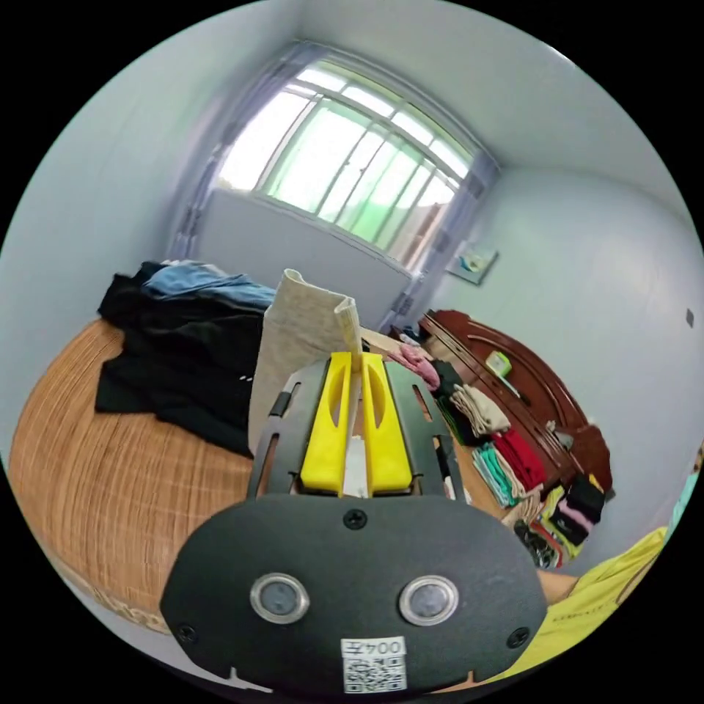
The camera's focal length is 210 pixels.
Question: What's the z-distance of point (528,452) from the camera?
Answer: 0.947m

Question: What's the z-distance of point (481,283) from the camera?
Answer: 2.271m

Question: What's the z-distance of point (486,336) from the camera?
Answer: 2.046m

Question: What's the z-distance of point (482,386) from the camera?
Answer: 1.774m

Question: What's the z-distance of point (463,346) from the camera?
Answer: 2.156m

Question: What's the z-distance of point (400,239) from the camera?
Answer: 2.735m

